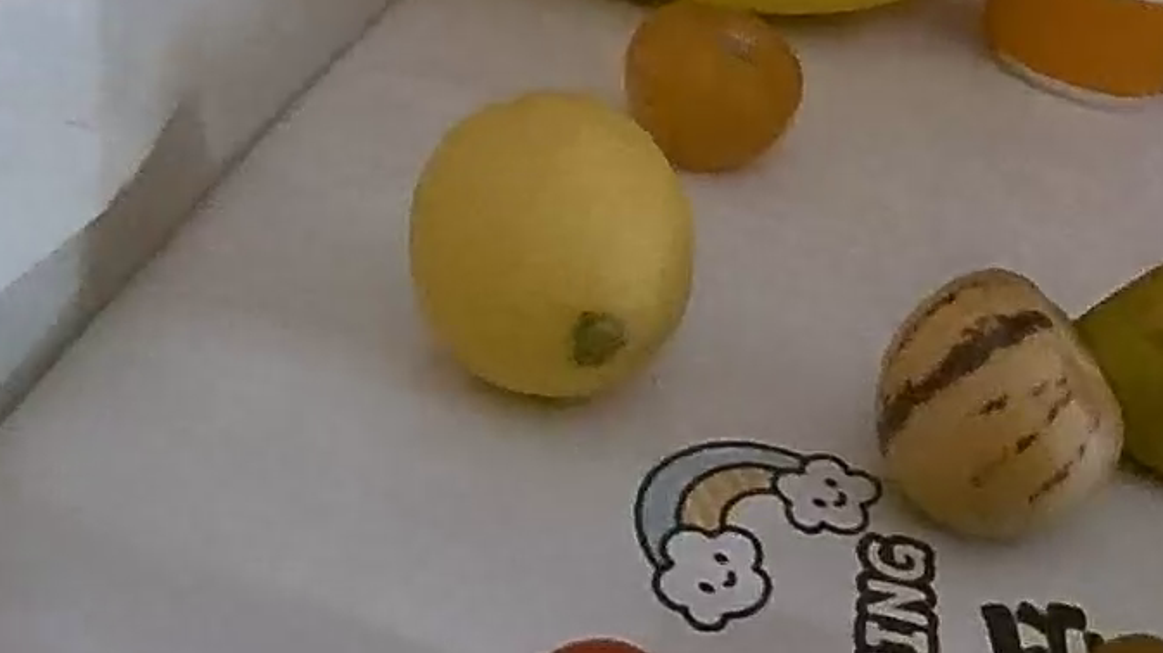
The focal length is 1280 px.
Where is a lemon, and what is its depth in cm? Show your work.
Pixel: (552, 220)
Edges: (551, 94), (551, 398)
Size in the image = 398 - 94 = 304 px
Actual size: about 5.6 cm
Distance = focal length * actual size / size in the image = 1280 * 5.6 / 304 = 23.6 cm
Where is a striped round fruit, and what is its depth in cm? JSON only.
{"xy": [994, 413], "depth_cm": 20.5}
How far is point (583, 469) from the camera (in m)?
0.235
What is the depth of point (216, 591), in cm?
20.0
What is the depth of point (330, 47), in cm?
36.0
